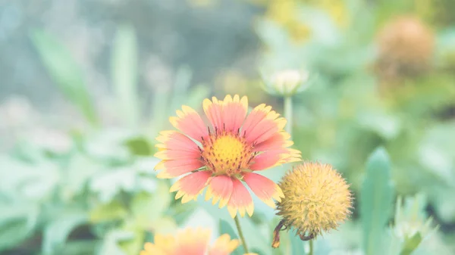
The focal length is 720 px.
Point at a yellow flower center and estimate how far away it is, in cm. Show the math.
Location: (227, 153)
Edge pixels: (202, 150), (252, 157)
Size in pixels = sqrt((252 - 202)^2 + (157 - 150)^2) = 50 px
True size ≈ 2.0 cm
Depth = focal length * true size / size in pixels = 720 * 2.0 / 50 = 28.8 cm
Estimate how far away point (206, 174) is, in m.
0.285
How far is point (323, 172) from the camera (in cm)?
28.4
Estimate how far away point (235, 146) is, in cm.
28.7
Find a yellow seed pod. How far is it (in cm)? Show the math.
Location: (312, 200)
Edge pixels: (273, 246), (337, 172)
Size in pixels = sqrt((337 - 273)^2 + (246 - 172)^2) = 98 px
True size ≈ 3.8 cm
Depth = focal length * true size / size in pixels = 720 * 3.8 / 98 = 27.9 cm
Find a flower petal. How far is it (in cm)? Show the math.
Location: (177, 167)
Edge pixels: (155, 169), (203, 163)
Size in pixels = sqrt((203 - 155)^2 + (169 - 163)^2) = 48 px
True size ≈ 1.9 cm
Depth = focal length * true size / size in pixels = 720 * 1.9 / 48 = 28.5 cm
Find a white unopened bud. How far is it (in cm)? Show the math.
Location: (287, 82)
Edge pixels: (264, 86), (308, 79)
Size in pixels = sqrt((308 - 264)^2 + (86 - 79)^2) = 45 px
True size ≈ 2.1 cm
Depth = focal length * true size / size in pixels = 720 * 2.1 / 45 = 33.6 cm
